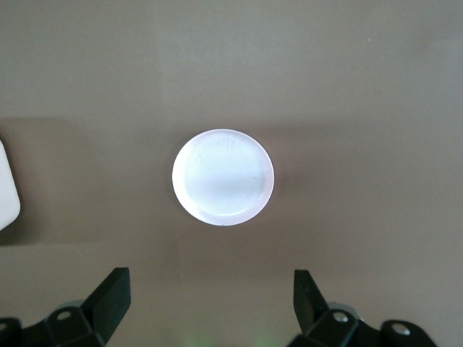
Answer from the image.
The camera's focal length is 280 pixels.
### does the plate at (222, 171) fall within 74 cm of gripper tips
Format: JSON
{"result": true}

